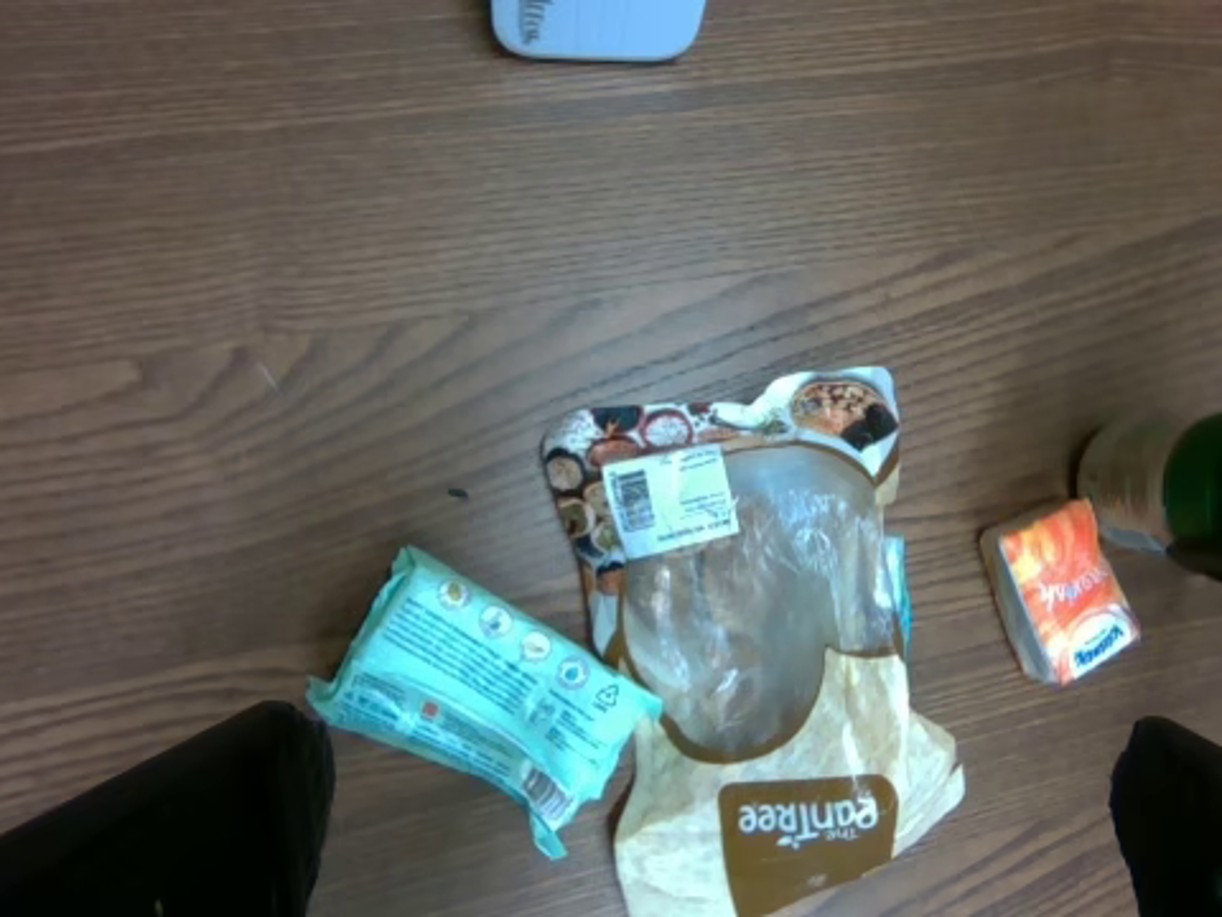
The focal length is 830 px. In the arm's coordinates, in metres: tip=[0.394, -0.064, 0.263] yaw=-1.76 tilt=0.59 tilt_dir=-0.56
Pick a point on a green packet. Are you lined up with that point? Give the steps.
Green packet: pixel (467, 686)
Where the gripper would land: (566, 595)
Gap right in the image ≈ -0.039 m
Gap up in the image ≈ -0.033 m
Image right, in the arm's axes = (cos(yaw), sin(yaw)) = (cos(-1.76), sin(-1.76)) = (-0.188, -0.982)
Image up, in the arm's axes = (-sin(yaw), cos(yaw)) = (0.982, -0.188)
Move = gap right × image right + gap up × image up = -0.039 × (-0.188, -0.982) + (-0.033) × (0.982, -0.188) = (-0.025, 0.045) m
Goal = tip + move = (0.394, -0.064) + (-0.025, 0.045) = (0.369, -0.019) m
Length of the move = √((-0.025)² + 0.045²) = 0.051 m
Lined up (within 0.02 m)? 0.051 ≥ 0.02, so no
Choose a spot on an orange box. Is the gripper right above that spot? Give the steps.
Orange box: pixel (1060, 599)
Where the gripper would land: (566, 595)
Gap right in the image ≈ 0.222 m
Gap up in the image ≈ -0.002 m
Image right, in the arm's axes = (cos(yaw), sin(yaw)) = (cos(-1.76), sin(-1.76)) = (-0.188, -0.982)
Image up, in the arm's axes = (-sin(yaw), cos(yaw)) = (0.982, -0.188)
Move = gap right × image right + gap up × image up = 0.222 × (-0.188, -0.982) + (-0.002) × (0.982, -0.188) = (-0.044, -0.218) m
Goal = tip + move = (0.394, -0.064) + (-0.044, -0.218) = (0.350, -0.282) m
Length of the move = √((-0.044)² + (-0.218)²) = 0.222 m
Lined up (within 0.02 m)? 0.222 ≥ 0.02, so no
